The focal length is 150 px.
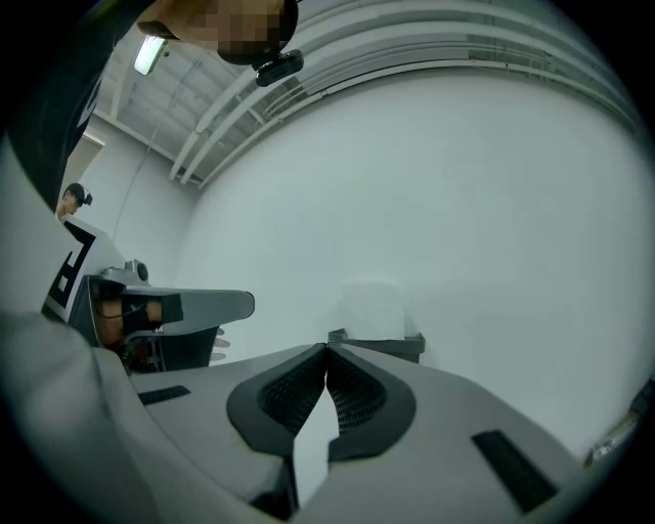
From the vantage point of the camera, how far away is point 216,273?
2.541ft

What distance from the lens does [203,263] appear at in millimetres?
935

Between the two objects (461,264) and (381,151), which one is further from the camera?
(381,151)

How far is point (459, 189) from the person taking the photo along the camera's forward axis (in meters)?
0.33

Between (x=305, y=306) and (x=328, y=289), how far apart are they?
89 mm

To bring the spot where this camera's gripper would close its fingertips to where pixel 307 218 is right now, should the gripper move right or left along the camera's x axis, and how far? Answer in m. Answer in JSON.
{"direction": "left", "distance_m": 0.069}

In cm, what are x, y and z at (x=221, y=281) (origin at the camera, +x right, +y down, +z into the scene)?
(-57.1, 10.4, 72.1)

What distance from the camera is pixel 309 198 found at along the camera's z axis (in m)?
0.56

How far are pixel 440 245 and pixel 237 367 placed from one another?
0.42m

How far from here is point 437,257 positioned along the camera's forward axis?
0.32 metres

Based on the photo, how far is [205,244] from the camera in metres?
1.01

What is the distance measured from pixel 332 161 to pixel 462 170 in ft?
1.54

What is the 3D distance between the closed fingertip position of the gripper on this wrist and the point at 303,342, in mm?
360

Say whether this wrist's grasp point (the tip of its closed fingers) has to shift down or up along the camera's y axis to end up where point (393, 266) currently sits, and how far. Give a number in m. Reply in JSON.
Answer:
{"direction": "up", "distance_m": 0.043}

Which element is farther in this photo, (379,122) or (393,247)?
(379,122)

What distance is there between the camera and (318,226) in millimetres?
497

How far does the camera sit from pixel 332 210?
491mm

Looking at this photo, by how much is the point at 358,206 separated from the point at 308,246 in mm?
201

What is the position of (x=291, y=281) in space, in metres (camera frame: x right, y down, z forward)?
(-0.123, 0.063, 0.490)

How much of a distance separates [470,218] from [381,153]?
1.215 feet

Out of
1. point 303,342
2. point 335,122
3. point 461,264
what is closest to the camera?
point 461,264

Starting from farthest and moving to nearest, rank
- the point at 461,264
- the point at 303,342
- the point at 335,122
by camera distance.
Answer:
the point at 335,122 → the point at 303,342 → the point at 461,264

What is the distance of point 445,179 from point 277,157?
2.891ft

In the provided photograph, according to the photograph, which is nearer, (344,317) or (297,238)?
(344,317)

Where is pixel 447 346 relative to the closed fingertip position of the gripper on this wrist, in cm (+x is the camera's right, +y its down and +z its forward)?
(26.2, 12.8, 15.3)

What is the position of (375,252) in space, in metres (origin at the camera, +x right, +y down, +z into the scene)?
(0.119, -0.026, 0.391)

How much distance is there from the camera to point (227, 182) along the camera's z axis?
44.90 inches
